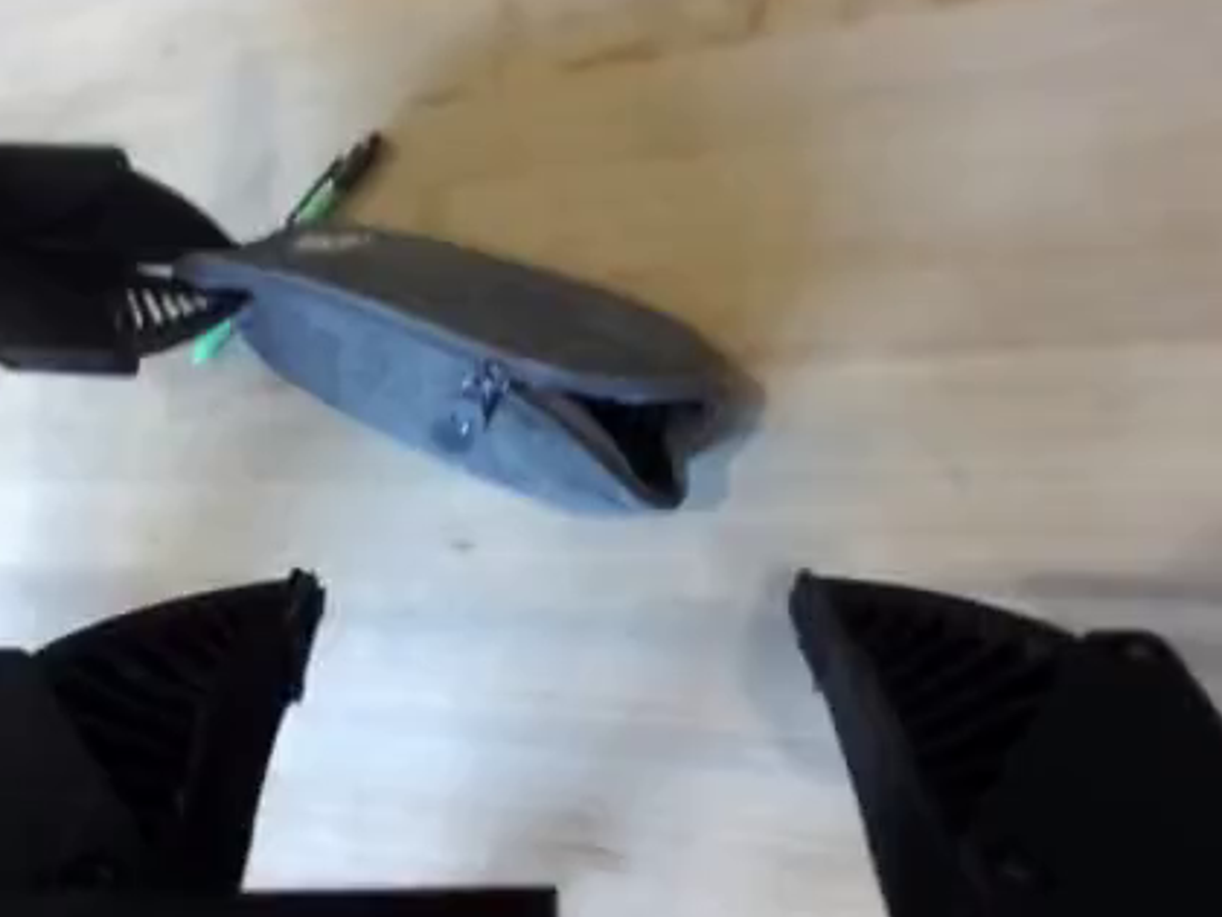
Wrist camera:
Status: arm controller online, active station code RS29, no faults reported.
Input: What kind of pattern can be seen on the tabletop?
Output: Light wood grain
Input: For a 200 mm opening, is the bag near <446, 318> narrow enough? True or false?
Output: True
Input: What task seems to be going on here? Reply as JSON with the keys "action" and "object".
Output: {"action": "holding one end while handling it, perhaps to open or close it", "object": "grey and blue zip case"}
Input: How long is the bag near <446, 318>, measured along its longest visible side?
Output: Roughly 216 mm
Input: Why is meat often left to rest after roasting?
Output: Resting helps the meat hold on to its juices when it is cut.
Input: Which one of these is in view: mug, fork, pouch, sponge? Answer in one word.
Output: Pouch
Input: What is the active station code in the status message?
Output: RS29
